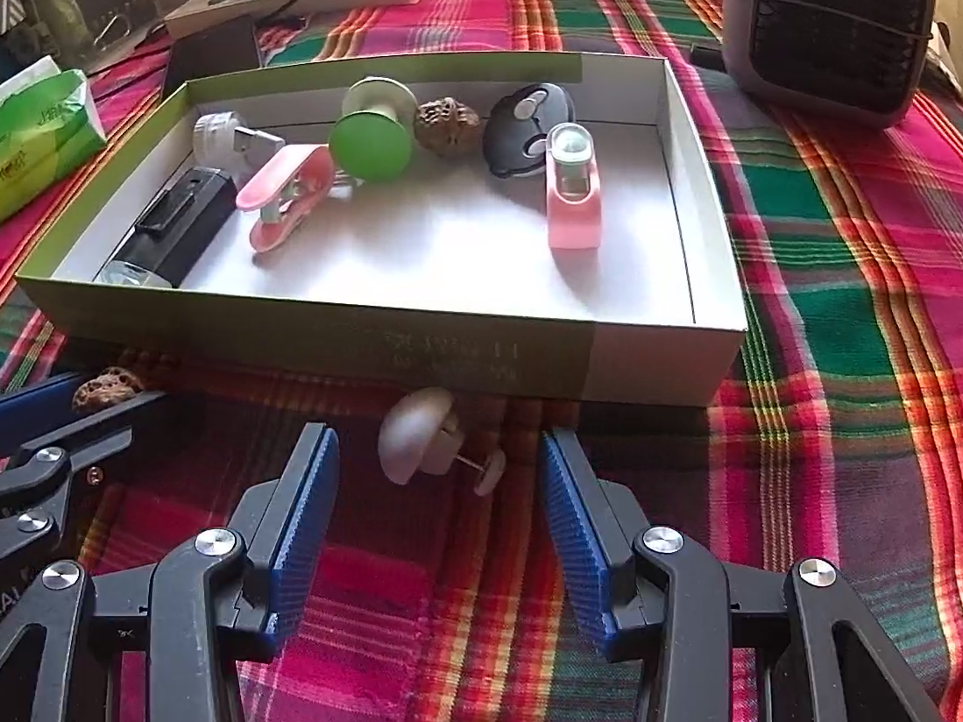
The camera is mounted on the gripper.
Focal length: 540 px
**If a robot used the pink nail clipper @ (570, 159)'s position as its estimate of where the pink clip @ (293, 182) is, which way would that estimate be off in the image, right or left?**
Right

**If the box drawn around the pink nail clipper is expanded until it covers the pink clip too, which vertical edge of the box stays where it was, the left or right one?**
Right

